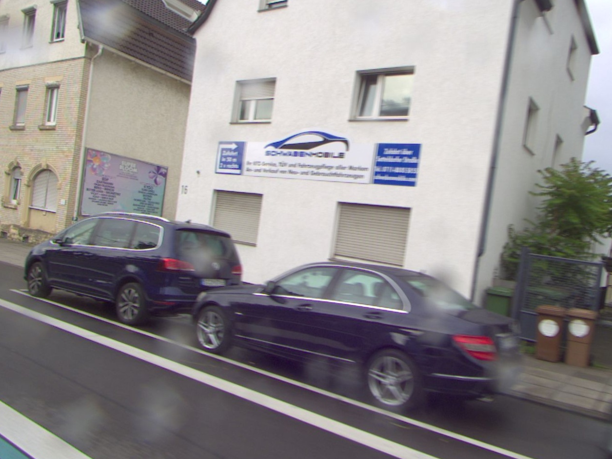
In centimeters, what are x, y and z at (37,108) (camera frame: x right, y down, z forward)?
(-1120, -486, 2172)

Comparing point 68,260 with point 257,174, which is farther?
point 257,174

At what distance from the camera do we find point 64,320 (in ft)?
25.4

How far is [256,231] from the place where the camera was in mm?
13171

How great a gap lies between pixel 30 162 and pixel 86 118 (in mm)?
3997

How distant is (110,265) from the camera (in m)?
8.26

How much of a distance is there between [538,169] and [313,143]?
19.2ft

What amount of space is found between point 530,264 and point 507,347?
460 centimetres

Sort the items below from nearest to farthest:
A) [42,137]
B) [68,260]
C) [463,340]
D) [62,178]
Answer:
1. [463,340]
2. [68,260]
3. [62,178]
4. [42,137]

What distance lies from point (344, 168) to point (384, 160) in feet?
3.53

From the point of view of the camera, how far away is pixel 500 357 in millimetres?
4526

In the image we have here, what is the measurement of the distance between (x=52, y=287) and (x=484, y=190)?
829cm

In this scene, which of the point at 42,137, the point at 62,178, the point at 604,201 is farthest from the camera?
the point at 42,137

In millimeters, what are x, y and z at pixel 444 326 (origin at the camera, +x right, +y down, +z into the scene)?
(1376, 926, 4646)

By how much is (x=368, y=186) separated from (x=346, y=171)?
70cm

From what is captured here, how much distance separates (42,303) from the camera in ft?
30.0

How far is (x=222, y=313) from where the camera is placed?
21.2 ft

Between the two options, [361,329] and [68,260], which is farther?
[68,260]

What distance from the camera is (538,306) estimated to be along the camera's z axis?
9143mm

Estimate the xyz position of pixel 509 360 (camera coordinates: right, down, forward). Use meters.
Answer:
(2.08, 1.28, 4.67)

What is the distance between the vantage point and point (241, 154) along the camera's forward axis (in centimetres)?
1354

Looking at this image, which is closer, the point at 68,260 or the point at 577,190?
the point at 68,260

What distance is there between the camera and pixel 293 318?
5693 mm
